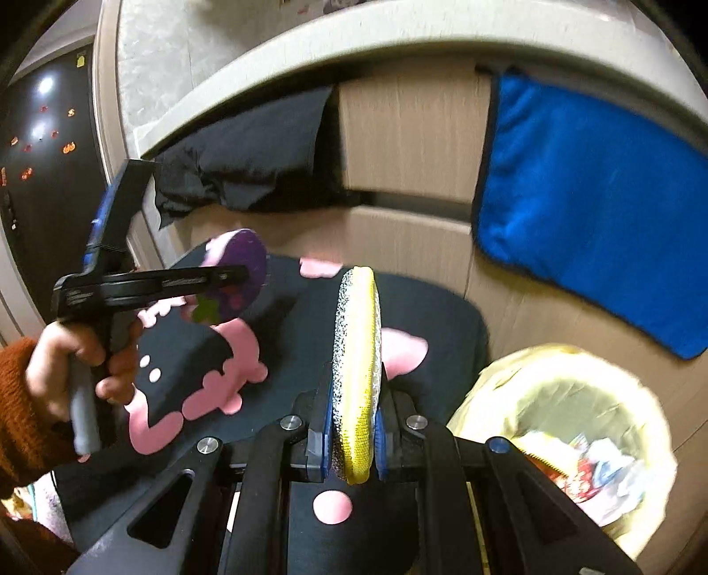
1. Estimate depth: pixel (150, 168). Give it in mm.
Roughly 130 mm from the viewpoint.
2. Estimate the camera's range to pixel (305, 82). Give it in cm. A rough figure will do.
Maybe 24 cm.
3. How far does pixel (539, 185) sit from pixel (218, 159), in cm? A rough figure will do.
Just about 42 cm.
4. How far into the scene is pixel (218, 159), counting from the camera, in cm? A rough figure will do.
Roughly 34 cm from the viewpoint.
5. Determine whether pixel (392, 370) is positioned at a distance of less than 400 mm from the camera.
yes
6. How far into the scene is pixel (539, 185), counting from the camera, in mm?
The camera is 178 mm from pixel (539, 185).
